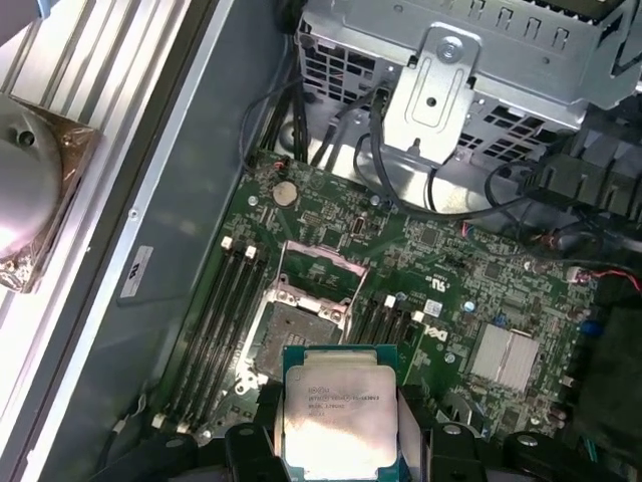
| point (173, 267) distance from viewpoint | 266mm |
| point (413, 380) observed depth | 316mm |
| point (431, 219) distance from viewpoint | 320mm |
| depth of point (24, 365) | 348mm |
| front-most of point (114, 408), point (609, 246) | point (114, 408) |
